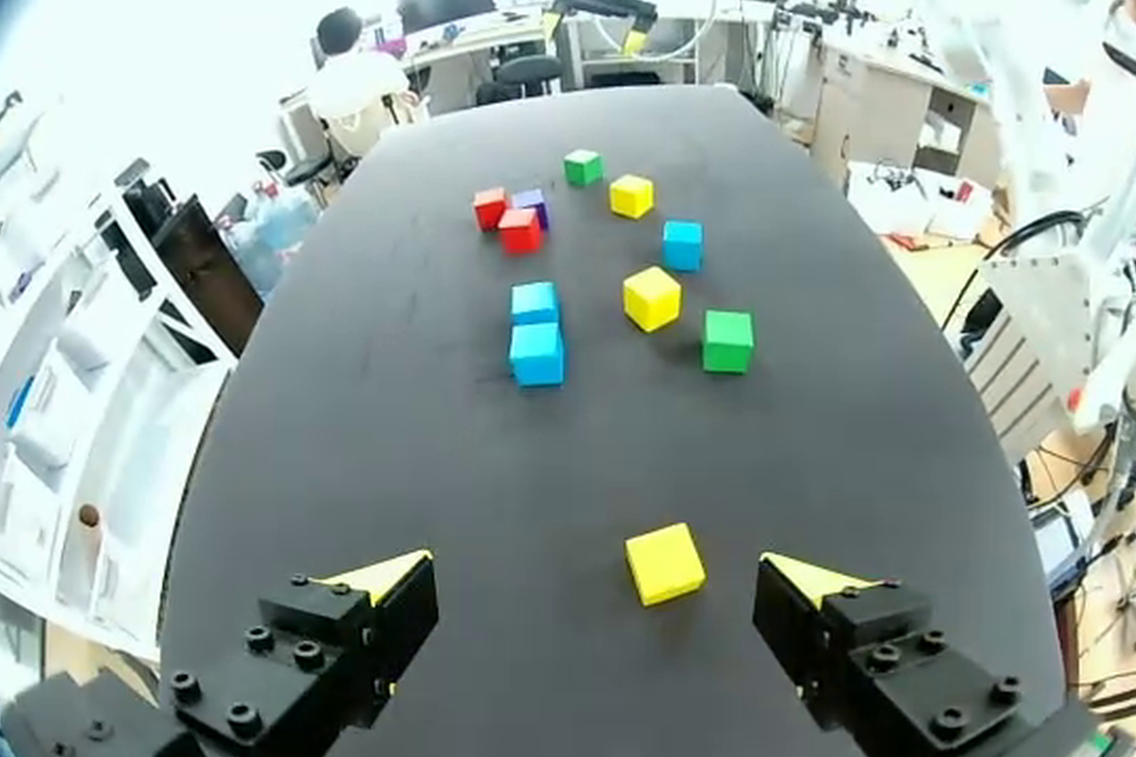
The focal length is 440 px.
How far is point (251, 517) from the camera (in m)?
0.253
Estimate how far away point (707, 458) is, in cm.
25.9
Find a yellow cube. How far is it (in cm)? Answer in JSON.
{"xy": [664, 561], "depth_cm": 19.8}
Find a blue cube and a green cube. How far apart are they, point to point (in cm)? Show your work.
Blue cube: at (538, 344), depth ~ 28.3 cm
Green cube: at (730, 340), depth ~ 27.2 cm
Gap in the image plane ~ 12.3 cm
Depth gap = 28.3 - 27.2 = 1.1 cm
Distance = sqrt(gap in the image plane**2 + depth gap**2) = sqrt(12.3**2 + 1.1**2) = 12.3 cm
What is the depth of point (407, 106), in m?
1.658
